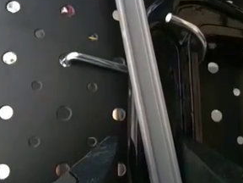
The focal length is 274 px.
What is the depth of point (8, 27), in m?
0.126
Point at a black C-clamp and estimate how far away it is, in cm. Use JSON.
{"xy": [216, 16], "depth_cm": 13.4}
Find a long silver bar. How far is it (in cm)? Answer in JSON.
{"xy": [139, 91], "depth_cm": 10.3}
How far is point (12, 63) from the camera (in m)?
0.122
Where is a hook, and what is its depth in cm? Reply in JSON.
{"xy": [94, 61], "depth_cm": 12.8}
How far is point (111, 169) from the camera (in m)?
0.078
